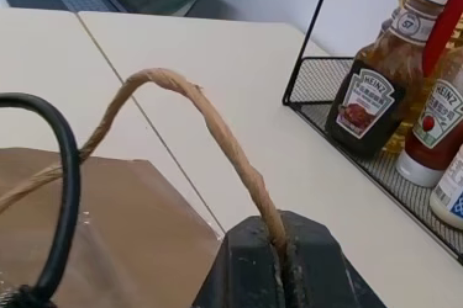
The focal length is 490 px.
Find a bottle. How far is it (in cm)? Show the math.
Pixel: (387, 78)
Opposite edges: (372, 48), (422, 82)
Span in pixels = sqrt((422 - 372)^2 + (82 - 48)^2) = 60 px
Real span ≈ 6.1 cm
Depth = focal length * real span / span in pixels = 490 * 6.1 / 60 = 49.8 cm
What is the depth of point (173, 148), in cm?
46.2
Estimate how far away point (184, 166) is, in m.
0.45
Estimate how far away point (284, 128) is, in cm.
55.2
